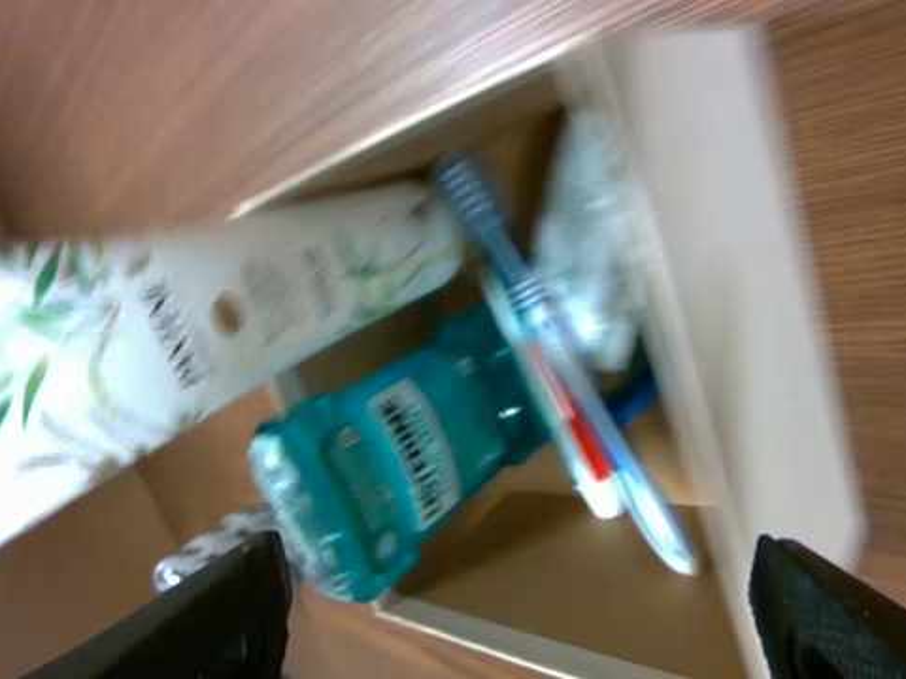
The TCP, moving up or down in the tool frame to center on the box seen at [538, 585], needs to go 5.1in down.
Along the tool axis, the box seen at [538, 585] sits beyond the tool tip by 4.7in.
